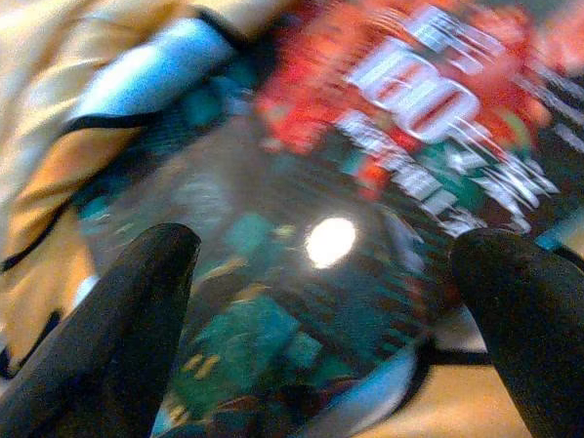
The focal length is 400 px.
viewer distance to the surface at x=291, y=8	15 cm
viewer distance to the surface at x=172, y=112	16 cm
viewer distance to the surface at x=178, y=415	13 cm
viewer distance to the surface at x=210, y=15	14 cm
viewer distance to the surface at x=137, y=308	7 cm
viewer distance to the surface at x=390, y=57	13 cm
